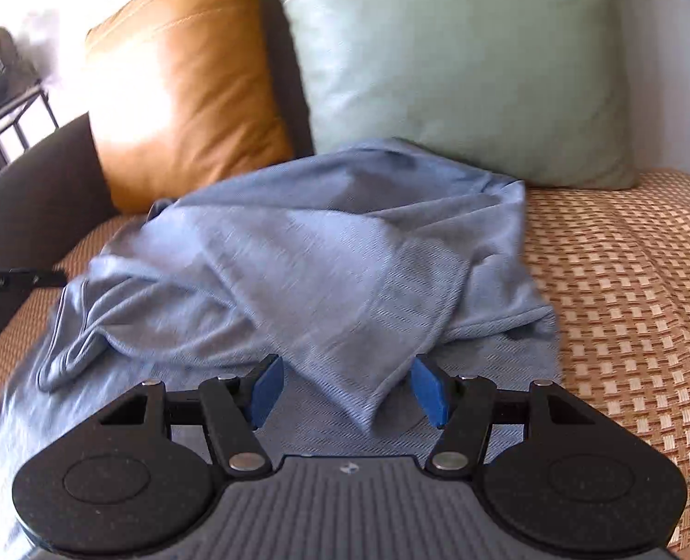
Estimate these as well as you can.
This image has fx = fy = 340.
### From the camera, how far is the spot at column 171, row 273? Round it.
10 inches.

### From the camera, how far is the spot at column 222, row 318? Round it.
9 inches.

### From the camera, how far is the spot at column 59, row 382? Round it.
8 inches.

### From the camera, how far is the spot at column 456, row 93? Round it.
14 inches.

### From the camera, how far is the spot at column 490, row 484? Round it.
2 inches.

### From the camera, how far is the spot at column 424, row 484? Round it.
2 inches.

